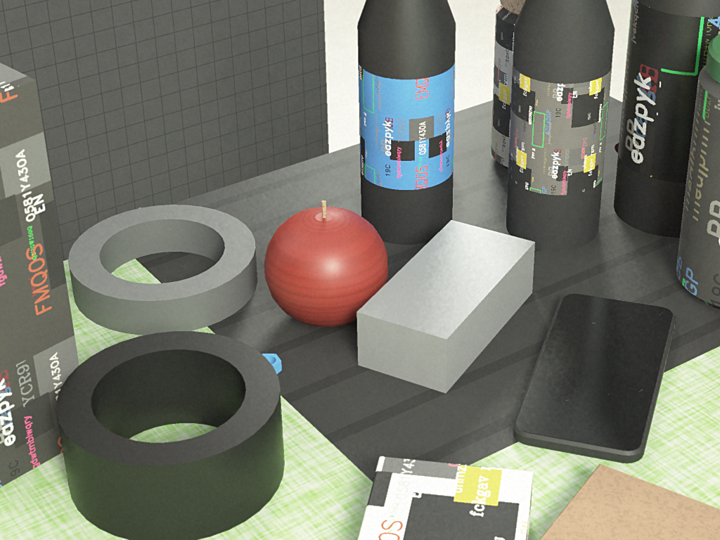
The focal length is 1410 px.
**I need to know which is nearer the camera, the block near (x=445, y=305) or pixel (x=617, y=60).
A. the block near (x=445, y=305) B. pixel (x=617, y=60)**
A. the block near (x=445, y=305)

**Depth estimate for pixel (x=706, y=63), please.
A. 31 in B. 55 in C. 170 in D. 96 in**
A. 31 in

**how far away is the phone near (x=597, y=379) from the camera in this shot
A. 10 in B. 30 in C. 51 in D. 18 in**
B. 30 in

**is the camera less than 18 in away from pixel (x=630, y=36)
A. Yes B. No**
B. No

